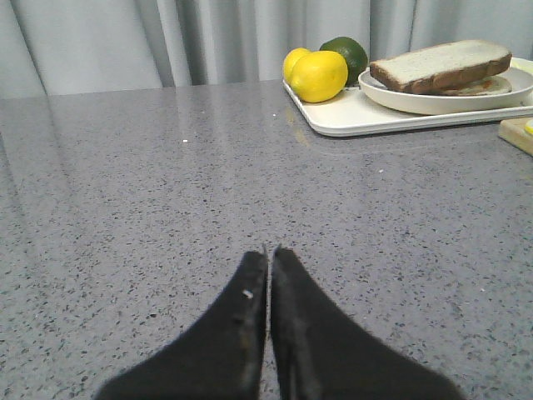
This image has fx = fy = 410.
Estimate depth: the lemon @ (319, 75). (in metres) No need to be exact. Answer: 0.50 m
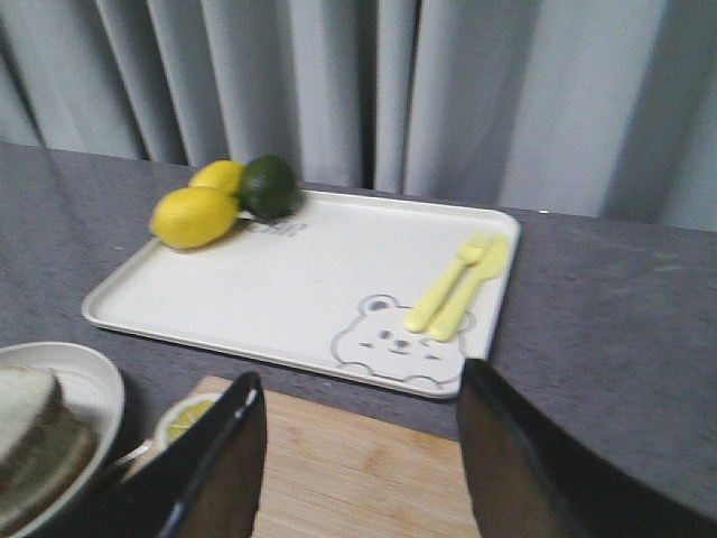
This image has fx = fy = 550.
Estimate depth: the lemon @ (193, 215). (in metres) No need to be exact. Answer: 0.57 m
